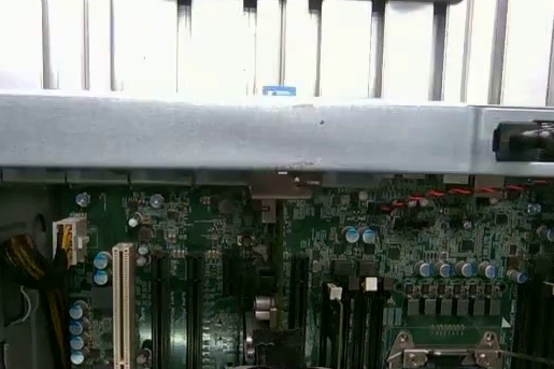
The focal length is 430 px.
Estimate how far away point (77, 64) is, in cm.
25.3
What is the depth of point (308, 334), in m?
0.255
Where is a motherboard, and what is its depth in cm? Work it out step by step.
Location: (393, 275)
Opposite edges: (70, 291), (518, 295)
Span in the image = √((518 - 70)² + (295 - 291)²) = 448 px
True span ≈ 27.3 cm
Distance from the camera = focal length · true span / span in the image = 430 · 27.3 / 448 = 26.2 cm
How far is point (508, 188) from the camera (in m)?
0.255
